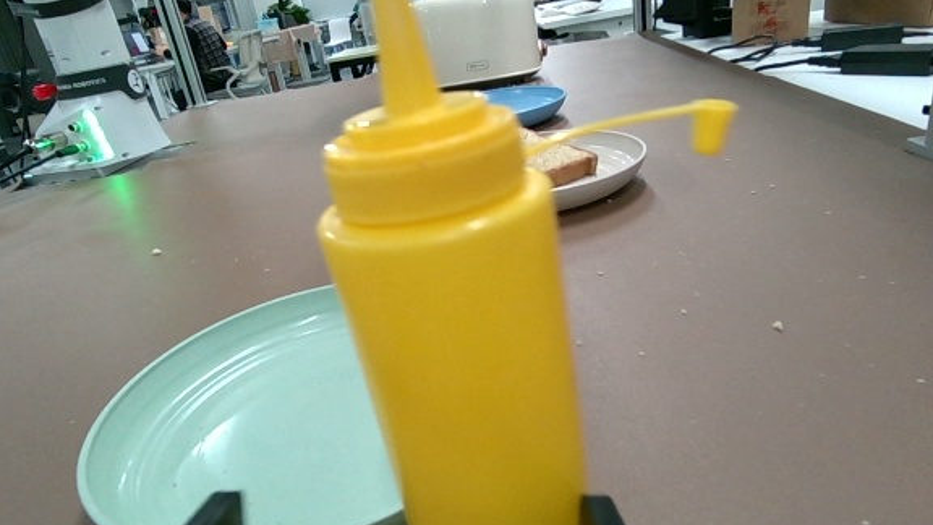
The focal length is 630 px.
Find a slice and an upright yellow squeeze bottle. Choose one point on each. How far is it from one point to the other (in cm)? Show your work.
Slice: at (559, 162), depth ≈ 53.9 cm
Upright yellow squeeze bottle: at (446, 381), depth ≈ 11.7 cm
Gap across the image ≈ 15.2 cm
Depth gap = 53.9 - 11.7 = 42.2 cm
Distance = √(gap across the image² + depth gap²) = √(15.2² + 42.2²) = 44.9 cm
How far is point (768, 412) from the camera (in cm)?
25.2
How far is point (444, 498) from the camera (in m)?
0.132
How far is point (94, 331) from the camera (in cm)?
43.2
